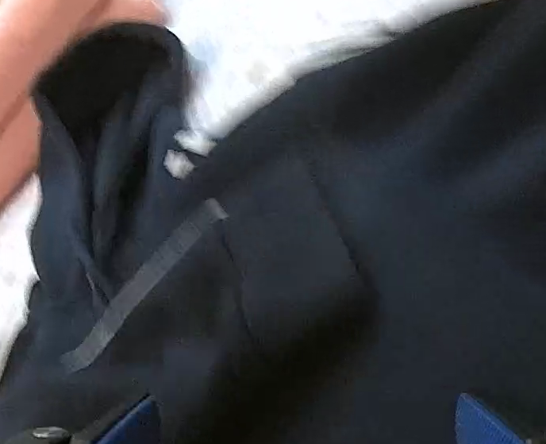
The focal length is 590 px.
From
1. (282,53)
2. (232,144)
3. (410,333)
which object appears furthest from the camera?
(282,53)

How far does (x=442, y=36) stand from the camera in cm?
22.7

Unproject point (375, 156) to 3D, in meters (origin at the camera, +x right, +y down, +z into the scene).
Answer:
(0.041, -0.027, 0.233)

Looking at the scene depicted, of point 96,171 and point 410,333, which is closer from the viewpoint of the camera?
point 410,333

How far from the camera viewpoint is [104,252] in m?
0.377

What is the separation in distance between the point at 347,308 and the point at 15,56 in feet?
2.254

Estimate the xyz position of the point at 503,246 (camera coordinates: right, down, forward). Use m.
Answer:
(0.073, 0.007, 0.176)

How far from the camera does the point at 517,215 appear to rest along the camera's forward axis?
0.587 feet

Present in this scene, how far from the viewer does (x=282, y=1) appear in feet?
1.514

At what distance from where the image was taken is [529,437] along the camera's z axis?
0.087 metres

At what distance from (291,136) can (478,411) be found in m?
0.188

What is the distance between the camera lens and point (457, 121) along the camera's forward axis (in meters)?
0.205

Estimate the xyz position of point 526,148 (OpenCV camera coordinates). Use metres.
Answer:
(0.085, -0.025, 0.184)

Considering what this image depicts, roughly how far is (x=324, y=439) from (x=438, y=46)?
0.524ft

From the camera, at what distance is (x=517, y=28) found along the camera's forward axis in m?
0.203

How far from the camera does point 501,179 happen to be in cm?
18.6

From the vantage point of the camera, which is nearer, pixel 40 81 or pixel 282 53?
pixel 282 53

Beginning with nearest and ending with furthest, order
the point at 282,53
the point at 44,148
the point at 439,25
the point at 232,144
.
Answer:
the point at 439,25 < the point at 232,144 < the point at 282,53 < the point at 44,148

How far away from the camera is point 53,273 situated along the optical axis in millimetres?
409

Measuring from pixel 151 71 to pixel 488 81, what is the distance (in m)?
0.368

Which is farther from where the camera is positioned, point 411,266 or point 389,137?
point 389,137

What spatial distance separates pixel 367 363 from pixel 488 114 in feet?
0.324

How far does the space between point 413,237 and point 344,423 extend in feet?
0.220
